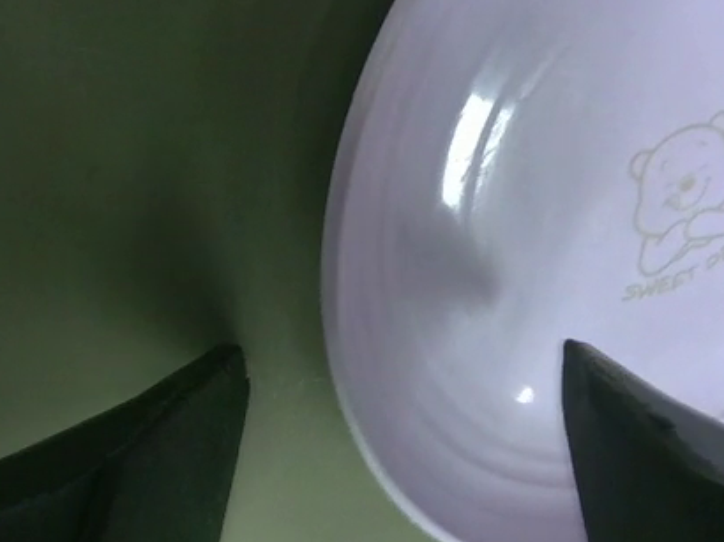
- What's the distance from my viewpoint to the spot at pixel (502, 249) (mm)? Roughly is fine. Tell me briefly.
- Somewhere near 150 mm.
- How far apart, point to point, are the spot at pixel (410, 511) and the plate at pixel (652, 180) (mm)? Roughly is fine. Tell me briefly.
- About 92 mm.
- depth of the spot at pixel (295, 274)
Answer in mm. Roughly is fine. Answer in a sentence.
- It's about 149 mm away.
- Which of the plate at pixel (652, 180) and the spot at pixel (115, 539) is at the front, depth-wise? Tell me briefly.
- Looks like the spot at pixel (115, 539).
